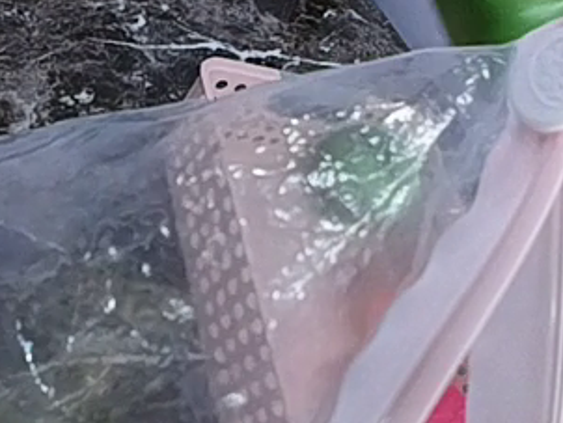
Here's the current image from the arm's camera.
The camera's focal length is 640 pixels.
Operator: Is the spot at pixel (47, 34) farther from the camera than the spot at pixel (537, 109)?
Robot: Yes
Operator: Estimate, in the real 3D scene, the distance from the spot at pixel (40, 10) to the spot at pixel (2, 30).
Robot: About 0.041 metres apart.
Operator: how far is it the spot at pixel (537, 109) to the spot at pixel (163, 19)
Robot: 0.492 metres
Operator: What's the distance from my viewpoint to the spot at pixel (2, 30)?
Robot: The camera is 0.425 metres from the spot at pixel (2, 30).
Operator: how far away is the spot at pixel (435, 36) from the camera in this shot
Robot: About 0.785 metres.
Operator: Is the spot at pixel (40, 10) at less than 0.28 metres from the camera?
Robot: No
